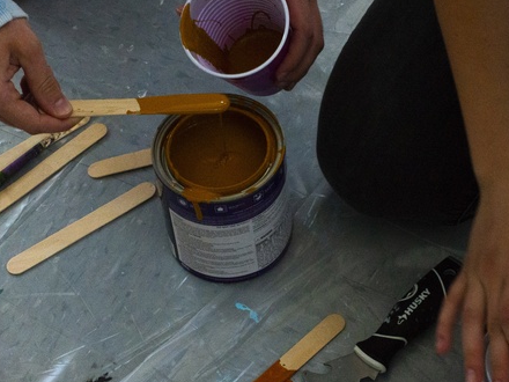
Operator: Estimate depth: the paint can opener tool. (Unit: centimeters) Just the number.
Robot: 126
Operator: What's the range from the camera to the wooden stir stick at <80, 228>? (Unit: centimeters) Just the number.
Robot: 135
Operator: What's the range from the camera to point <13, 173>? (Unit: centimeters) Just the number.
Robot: 137
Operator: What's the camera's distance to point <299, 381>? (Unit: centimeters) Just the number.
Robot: 127
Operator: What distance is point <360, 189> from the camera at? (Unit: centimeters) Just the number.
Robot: 130
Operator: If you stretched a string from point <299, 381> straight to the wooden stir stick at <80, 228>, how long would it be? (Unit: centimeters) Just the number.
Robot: 23
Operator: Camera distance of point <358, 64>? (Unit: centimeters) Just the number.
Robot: 130
